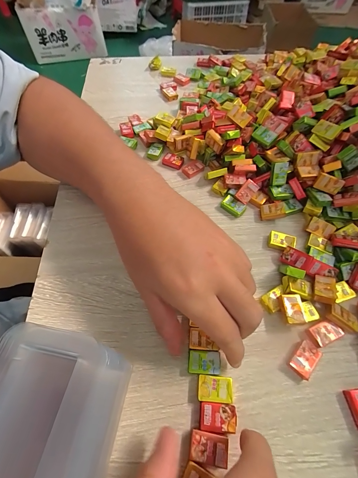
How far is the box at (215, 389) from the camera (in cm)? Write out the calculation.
Edges: (197, 389), (232, 389)
Physical span ~ 2.7 cm
Span in the image = 232 - 197 = 35 px
Focal length ~ 230 px
Depth = focal length * physical span / span in the image = 230 * 2.7 / 35 = 17.7 cm
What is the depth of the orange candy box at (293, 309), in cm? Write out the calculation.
Edges: (289, 294), (295, 324)
Physical span ~ 2.7 cm
Span in the image = sqrt((295 - 289)**2 + (324 - 294)**2) = 31 px
Depth = focal length * physical span / span in the image = 230 * 2.7 / 31 = 20.0 cm
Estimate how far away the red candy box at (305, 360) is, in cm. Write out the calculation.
Edges: (313, 344), (297, 373)
Physical span ~ 2.8 cm
Span in the image = sqrt((313 - 297)**2 + (373 - 344)**2) = 33 px
Depth = focal length * physical span / span in the image = 230 * 2.8 / 33 = 19.5 cm
